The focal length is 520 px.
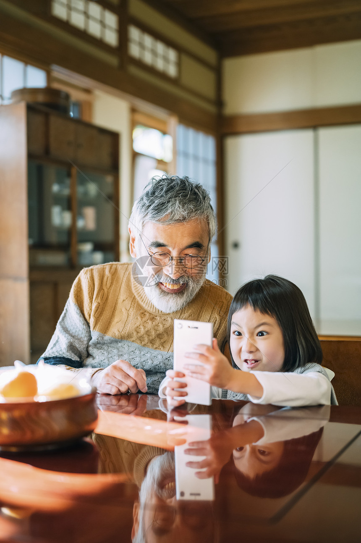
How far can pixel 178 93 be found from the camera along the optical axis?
5.21 m

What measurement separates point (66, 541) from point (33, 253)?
308 cm

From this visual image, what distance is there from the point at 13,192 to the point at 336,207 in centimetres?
354

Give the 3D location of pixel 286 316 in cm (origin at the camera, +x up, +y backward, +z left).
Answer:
(-10, -121, -25)

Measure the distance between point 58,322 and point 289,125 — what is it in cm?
487

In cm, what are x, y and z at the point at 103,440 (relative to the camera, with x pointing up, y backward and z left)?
(-26, -80, 12)

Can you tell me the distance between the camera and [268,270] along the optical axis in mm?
1353

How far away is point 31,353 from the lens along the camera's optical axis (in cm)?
327

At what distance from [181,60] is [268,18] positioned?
3.11 feet

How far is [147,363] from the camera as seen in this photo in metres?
1.37

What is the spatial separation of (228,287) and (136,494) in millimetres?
901

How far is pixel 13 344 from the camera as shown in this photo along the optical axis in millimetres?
3309

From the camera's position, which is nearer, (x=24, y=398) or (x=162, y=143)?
(x=24, y=398)

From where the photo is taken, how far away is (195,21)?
17.5 ft

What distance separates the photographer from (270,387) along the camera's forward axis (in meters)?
0.97

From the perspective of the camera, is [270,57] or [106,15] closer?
[106,15]

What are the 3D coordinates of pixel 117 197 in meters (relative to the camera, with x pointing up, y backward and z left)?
(0.61, -4.31, 0.52)

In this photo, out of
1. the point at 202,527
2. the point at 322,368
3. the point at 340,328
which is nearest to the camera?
the point at 202,527

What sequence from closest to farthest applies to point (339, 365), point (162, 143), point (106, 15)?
point (339, 365)
point (106, 15)
point (162, 143)

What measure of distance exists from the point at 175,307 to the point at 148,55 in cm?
397

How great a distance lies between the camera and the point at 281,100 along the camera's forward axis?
19.1 feet

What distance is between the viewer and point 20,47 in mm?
3256

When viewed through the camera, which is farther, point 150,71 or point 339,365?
point 150,71
